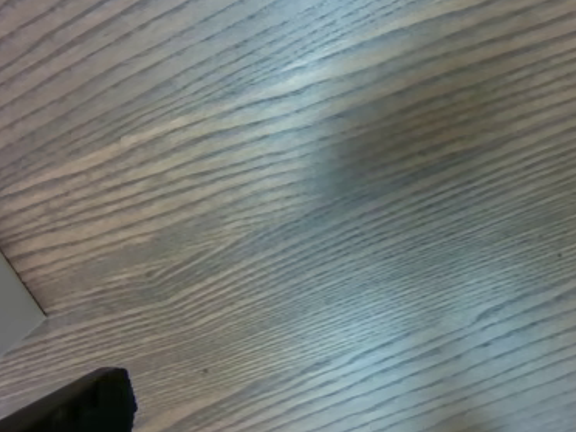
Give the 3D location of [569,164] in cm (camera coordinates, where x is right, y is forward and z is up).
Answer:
(14.4, 23.9, 2.6)

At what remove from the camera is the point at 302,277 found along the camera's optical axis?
28.7cm

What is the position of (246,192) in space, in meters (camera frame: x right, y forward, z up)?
(-0.020, 0.275, 0.012)

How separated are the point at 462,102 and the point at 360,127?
2.06 inches

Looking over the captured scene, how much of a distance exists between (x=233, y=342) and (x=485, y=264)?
0.156 m

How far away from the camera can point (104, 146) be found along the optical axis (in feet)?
0.918

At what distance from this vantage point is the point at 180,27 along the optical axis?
25.1cm

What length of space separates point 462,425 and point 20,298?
0.274m

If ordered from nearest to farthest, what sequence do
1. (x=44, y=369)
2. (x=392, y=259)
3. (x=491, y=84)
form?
(x=491, y=84) → (x=392, y=259) → (x=44, y=369)

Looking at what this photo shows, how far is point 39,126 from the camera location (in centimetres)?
28.2

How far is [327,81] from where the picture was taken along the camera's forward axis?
0.247 metres

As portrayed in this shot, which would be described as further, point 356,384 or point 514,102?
point 356,384

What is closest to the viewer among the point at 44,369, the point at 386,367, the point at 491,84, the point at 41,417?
the point at 41,417

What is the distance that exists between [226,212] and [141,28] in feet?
0.328

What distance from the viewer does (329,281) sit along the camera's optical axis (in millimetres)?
285

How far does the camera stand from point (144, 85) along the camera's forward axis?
26.4cm

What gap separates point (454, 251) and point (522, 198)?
0.150ft

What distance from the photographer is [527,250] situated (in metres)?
0.258

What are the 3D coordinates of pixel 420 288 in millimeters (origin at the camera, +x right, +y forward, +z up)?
(75, 276, -41)

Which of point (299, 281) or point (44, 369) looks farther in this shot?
point (44, 369)

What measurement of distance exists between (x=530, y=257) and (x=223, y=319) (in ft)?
0.588

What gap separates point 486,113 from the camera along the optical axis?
23.8 centimetres

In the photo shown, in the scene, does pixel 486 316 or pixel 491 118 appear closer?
pixel 491 118
